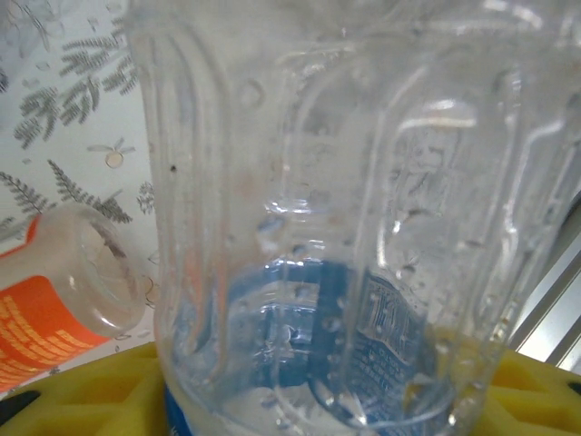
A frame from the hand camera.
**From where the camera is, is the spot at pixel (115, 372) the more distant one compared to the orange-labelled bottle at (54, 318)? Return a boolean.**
False

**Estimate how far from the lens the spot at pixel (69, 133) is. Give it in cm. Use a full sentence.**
The spot at pixel (69, 133) appears at a camera distance of 17.9 cm.

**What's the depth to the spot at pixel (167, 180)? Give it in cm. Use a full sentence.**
From where the picture was taken, the spot at pixel (167, 180) is about 18.9 cm away.

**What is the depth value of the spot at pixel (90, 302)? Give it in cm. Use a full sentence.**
Relative to the camera, the spot at pixel (90, 302) sits at a depth of 12.6 cm.

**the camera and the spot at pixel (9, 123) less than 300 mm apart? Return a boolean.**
True

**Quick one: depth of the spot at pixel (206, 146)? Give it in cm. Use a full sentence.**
The range from the camera to the spot at pixel (206, 146) is 19.0 cm.

